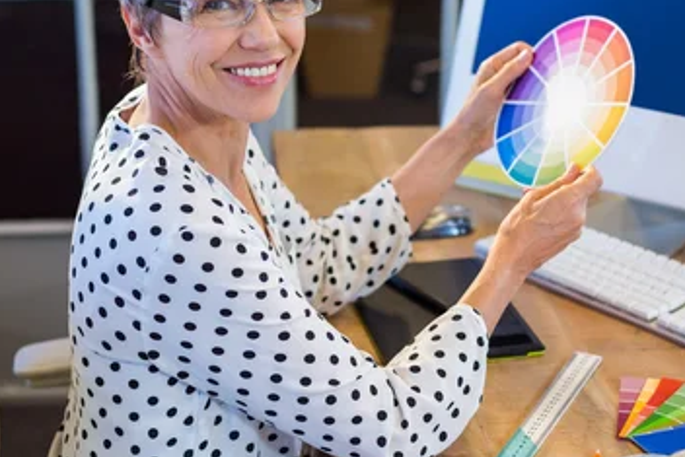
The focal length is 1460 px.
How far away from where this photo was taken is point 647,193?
6.16 feet

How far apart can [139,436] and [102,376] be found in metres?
0.07

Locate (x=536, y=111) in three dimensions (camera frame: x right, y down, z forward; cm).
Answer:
(24, -15, 180)

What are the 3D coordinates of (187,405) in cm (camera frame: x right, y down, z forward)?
(-15, 17, 145)

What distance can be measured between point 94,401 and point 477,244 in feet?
2.02

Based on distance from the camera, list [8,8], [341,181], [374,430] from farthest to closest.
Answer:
[8,8] → [341,181] → [374,430]

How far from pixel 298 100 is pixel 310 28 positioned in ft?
0.55

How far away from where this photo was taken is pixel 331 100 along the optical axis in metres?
3.07

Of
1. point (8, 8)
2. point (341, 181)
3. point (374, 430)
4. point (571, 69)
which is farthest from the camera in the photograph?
point (8, 8)

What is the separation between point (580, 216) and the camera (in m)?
1.59

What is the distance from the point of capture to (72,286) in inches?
58.1

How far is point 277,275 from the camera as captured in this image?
4.60ft

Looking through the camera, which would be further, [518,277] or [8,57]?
[8,57]

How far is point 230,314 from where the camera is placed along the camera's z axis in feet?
4.50

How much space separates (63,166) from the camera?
2988 mm

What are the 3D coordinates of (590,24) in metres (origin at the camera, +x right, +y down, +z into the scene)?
(0.31, -0.26, 1.81)

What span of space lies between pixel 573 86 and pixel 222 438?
0.63m

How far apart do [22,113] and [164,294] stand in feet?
5.32

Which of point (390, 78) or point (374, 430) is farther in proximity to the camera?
point (390, 78)

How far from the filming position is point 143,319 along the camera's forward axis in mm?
1400

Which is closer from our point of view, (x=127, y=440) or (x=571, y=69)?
(x=127, y=440)

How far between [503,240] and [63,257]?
1.57 meters

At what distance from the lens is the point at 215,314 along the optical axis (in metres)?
1.37
